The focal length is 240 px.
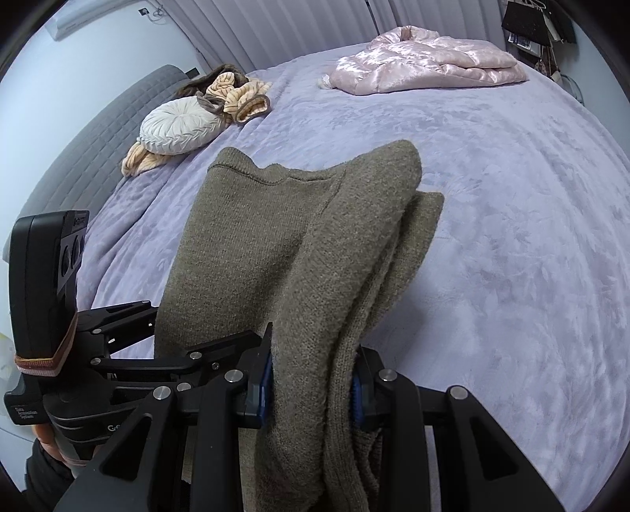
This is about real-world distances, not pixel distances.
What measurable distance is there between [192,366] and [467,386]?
0.22 meters

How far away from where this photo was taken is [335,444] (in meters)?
0.07

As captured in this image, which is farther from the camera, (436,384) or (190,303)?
(436,384)

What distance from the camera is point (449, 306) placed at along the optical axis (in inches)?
8.31

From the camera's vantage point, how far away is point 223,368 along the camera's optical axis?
0.427 feet

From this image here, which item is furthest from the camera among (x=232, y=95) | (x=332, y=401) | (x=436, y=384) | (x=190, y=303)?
(x=232, y=95)

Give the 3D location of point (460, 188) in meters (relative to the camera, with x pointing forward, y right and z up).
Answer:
(0.267, 0.205, 0.108)

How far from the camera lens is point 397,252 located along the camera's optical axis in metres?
0.10

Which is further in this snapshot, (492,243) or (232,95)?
(232,95)

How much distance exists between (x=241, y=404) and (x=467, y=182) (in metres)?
0.35

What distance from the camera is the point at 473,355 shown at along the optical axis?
17.6cm

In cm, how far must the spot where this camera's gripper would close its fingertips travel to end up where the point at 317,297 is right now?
4.2

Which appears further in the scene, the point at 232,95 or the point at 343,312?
the point at 232,95

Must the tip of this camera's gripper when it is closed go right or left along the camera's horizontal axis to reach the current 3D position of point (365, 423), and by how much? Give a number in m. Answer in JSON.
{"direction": "right", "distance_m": 0.017}

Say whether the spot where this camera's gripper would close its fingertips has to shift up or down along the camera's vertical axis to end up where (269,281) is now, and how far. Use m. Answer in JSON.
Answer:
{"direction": "up", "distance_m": 0.029}

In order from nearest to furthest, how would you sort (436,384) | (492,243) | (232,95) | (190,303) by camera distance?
(190,303) → (436,384) → (492,243) → (232,95)

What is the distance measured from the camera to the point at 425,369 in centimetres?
18.9

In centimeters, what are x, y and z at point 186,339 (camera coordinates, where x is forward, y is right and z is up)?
(14.9, -8.6, -4.9)

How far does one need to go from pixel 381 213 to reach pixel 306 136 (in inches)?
18.01

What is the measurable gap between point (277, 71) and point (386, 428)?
4.697 feet

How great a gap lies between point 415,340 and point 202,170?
2.267 feet

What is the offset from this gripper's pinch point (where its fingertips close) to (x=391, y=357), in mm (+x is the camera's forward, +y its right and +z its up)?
(78, 77, -46)

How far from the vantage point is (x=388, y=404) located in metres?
0.07

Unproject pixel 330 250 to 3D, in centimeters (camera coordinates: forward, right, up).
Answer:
(10.2, 0.9, 0.8)

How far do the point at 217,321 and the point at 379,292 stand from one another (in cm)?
10.5

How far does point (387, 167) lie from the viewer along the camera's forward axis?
0.10m

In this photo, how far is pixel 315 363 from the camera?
8.6 centimetres
